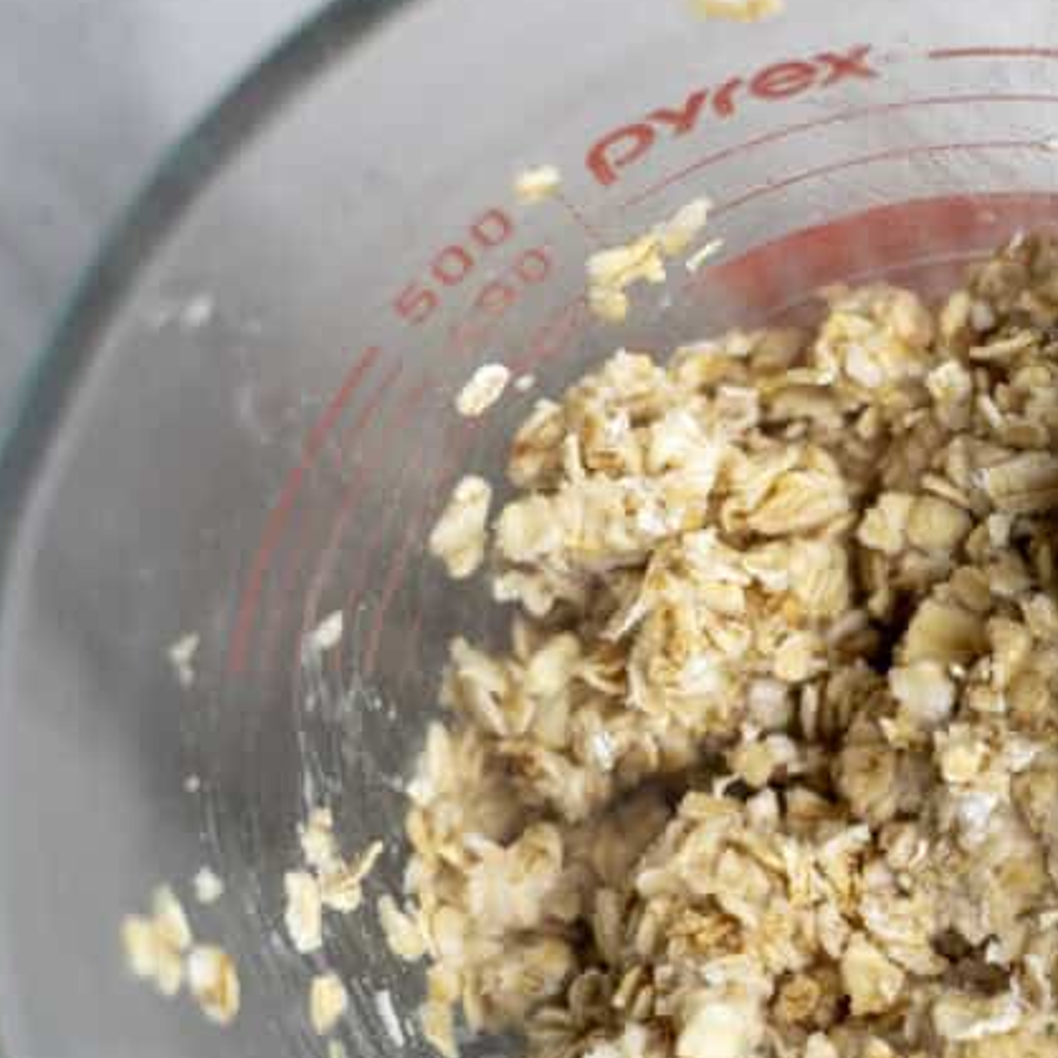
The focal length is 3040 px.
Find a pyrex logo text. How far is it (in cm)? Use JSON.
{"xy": [725, 107], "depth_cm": 19.6}
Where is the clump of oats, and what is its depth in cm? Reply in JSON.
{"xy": [975, 803], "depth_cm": 18.7}
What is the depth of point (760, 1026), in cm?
19.3
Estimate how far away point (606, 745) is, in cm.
19.8
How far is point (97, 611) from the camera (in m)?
0.179
